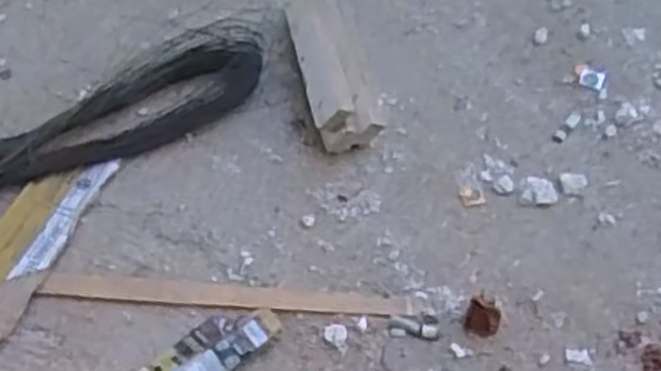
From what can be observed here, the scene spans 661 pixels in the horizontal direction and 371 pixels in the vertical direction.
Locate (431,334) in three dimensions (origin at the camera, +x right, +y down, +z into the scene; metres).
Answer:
(0.083, 0.123, 0.714)

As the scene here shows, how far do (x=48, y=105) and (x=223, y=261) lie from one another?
24.8cm

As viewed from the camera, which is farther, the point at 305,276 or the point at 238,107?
the point at 238,107

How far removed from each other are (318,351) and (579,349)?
21.3cm

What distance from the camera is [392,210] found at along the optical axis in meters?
0.771

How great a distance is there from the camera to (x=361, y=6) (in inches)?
34.79

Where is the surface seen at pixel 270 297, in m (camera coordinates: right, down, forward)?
(-0.051, 0.095, 0.725)

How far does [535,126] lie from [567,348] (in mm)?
215

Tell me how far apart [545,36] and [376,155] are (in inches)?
8.73

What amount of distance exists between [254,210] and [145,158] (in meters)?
0.120

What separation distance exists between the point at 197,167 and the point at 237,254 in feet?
0.320

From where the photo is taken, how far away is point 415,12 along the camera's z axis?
2.887 ft

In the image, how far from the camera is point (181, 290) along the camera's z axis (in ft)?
2.398

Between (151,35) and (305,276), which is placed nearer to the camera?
(305,276)

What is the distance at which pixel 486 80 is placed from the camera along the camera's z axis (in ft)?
2.754

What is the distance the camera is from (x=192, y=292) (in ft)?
2.393

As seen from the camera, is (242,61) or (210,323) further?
(242,61)

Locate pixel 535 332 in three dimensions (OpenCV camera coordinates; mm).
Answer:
(169, 121, 715)

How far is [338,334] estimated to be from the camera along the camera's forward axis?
2.333ft

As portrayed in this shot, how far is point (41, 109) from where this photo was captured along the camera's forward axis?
32.51 inches

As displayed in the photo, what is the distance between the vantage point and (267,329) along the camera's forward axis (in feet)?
2.308
